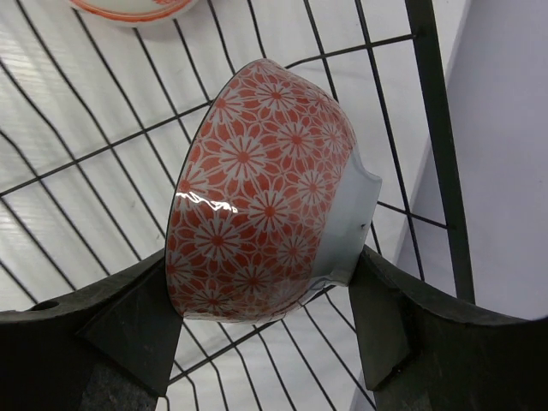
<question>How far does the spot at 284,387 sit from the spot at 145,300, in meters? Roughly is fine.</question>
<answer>0.08 meters</answer>
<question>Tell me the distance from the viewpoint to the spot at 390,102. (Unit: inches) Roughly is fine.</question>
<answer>13 inches</answer>
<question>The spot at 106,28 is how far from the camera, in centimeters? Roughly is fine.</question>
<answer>23 centimeters</answer>
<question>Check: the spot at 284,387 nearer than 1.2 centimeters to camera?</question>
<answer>no</answer>
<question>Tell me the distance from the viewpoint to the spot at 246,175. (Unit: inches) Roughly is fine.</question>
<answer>4 inches</answer>
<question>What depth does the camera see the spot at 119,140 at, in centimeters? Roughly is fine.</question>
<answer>25 centimeters</answer>
